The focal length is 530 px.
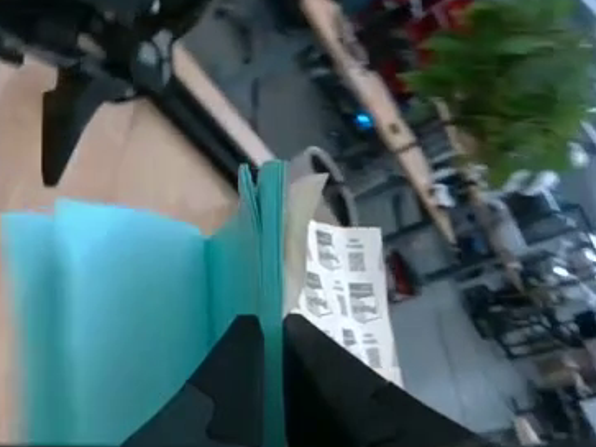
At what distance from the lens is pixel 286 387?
0.09 meters

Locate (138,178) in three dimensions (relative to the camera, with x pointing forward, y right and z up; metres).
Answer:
(0.575, -0.178, 0.051)

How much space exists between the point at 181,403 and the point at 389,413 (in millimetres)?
26

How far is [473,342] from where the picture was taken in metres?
4.50

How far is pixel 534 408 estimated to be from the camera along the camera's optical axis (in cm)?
451.1

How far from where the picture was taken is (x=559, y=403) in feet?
14.60

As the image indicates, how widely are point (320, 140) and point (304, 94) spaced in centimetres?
42.1

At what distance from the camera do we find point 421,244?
4.07 metres

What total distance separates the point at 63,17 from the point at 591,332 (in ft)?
15.98

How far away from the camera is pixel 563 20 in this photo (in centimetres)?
57.8

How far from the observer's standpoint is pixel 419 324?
154.75 inches

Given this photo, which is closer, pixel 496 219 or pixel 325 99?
pixel 496 219

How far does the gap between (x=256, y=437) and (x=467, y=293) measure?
4547mm

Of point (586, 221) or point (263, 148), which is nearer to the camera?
point (263, 148)

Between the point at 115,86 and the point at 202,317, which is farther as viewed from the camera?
the point at 115,86

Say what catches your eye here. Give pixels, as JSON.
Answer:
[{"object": "card", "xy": [258, 281]}]

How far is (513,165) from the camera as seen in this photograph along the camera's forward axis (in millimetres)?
637

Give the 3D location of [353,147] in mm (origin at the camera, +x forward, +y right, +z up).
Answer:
(4547, 437, 627)
